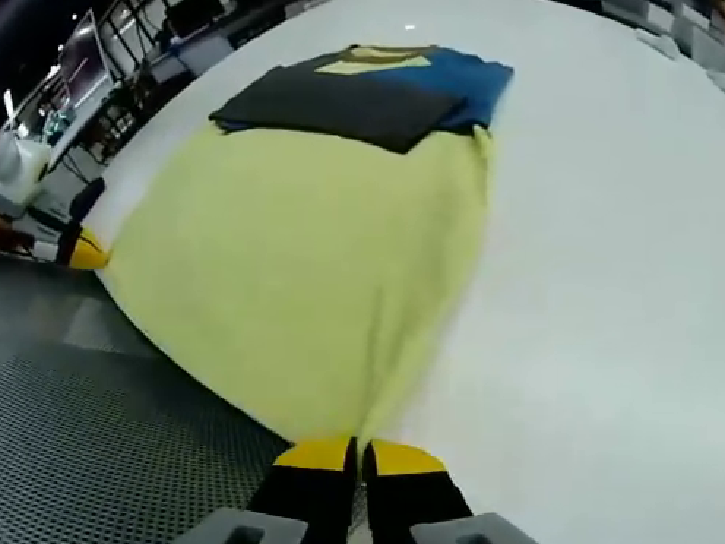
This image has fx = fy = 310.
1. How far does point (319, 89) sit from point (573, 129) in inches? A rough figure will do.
10
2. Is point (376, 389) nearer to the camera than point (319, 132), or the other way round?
point (376, 389)
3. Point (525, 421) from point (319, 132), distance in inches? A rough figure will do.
11
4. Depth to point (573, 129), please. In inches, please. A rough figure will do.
8
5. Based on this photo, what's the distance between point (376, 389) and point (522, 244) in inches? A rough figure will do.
4
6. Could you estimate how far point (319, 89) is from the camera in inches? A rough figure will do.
12
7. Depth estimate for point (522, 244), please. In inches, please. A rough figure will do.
6
